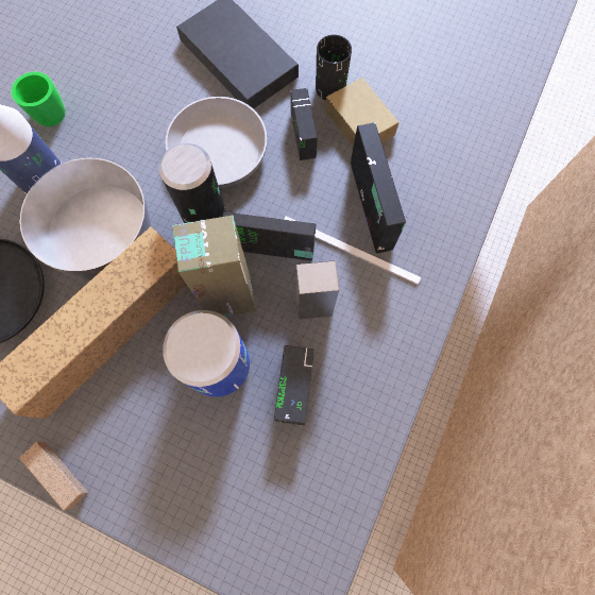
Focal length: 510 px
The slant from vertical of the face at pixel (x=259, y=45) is 90 deg.
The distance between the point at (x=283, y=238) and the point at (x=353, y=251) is 101 millimetres.
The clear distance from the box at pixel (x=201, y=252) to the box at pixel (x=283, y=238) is 30 millimetres.
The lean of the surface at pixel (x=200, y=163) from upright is 89 deg.
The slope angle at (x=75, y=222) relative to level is 0 deg.
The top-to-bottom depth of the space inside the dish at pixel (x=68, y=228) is 52 millimetres.
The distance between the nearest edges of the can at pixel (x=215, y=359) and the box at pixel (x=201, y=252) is 18 millimetres.
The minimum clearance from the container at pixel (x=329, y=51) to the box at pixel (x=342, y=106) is 5 millimetres.
